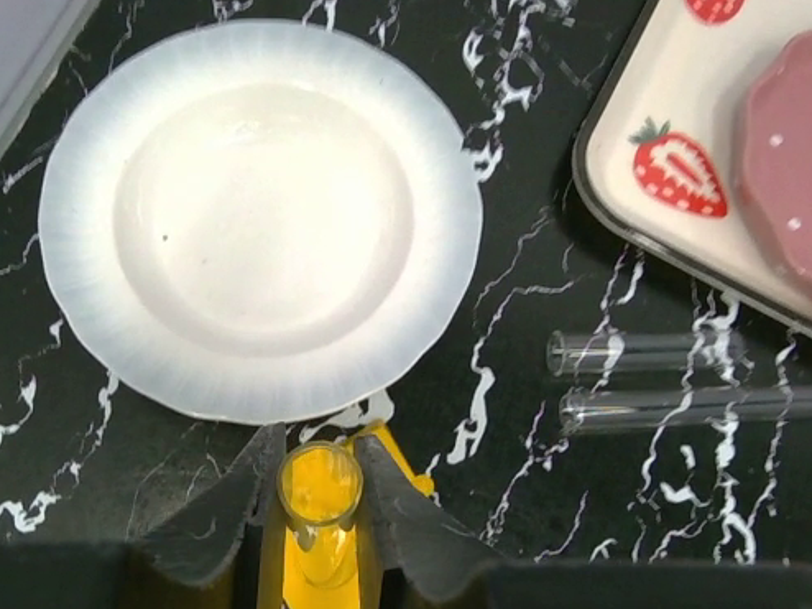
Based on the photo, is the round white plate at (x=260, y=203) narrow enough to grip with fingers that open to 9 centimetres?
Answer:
No.
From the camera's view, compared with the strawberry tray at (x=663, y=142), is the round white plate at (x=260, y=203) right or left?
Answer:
Left.
